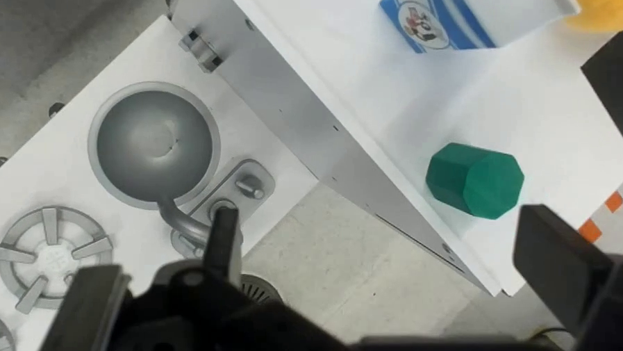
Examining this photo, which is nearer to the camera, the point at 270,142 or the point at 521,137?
the point at 521,137

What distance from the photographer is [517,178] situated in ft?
0.927

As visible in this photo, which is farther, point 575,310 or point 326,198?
point 326,198

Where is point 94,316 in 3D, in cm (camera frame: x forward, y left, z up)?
(9.6, 4.2, -2.7)

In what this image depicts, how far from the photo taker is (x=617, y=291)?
0.113 metres

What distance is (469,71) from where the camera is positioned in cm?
31.4

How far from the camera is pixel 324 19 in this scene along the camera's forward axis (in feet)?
0.931

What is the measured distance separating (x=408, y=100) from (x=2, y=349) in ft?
1.941

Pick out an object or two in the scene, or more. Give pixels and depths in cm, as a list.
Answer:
- toy sink [155, 147]: 65.9 cm
- toy fridge [330, 3]: 28.4 cm
- green block [473, 180]: 28.0 cm

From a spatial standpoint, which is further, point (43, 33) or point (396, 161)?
point (43, 33)

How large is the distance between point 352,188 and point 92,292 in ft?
1.246

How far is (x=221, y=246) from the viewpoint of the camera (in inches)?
5.00

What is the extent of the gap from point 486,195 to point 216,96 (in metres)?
0.442

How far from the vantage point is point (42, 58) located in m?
0.975

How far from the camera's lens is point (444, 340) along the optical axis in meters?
0.099

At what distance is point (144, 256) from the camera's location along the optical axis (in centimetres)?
64.6

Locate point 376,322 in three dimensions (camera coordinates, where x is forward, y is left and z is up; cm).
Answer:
(131.8, -16.6, -37.5)

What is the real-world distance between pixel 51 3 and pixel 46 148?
1.678 ft
